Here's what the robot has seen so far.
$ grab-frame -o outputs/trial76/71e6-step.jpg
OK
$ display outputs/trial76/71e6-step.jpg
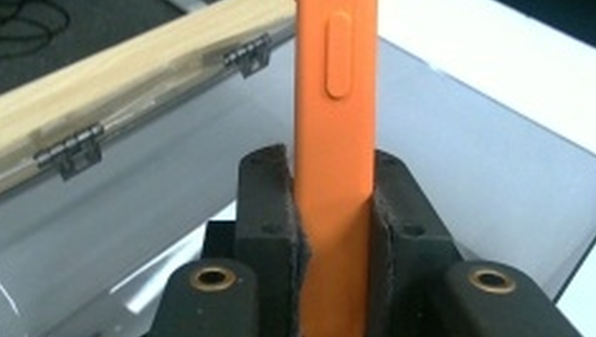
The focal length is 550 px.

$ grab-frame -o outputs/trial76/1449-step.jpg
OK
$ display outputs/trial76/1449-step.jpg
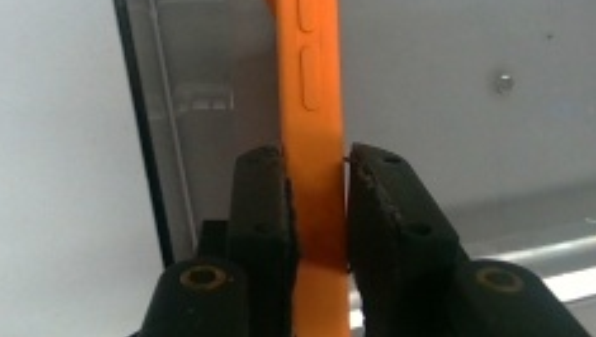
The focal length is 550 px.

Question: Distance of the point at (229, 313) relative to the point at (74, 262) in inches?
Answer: 4.9 in

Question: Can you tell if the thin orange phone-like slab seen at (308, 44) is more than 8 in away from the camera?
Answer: no

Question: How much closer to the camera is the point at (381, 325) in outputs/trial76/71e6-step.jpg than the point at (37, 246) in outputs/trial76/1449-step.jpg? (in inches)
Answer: 3.4 in

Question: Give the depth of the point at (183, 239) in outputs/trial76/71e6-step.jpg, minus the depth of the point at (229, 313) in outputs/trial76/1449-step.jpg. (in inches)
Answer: 9.7 in

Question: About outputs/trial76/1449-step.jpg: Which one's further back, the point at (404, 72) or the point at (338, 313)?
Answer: the point at (404, 72)

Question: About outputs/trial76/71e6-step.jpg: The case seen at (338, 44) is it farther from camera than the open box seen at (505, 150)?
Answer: no

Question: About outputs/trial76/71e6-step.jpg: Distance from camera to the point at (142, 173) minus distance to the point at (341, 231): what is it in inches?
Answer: 9.9 in

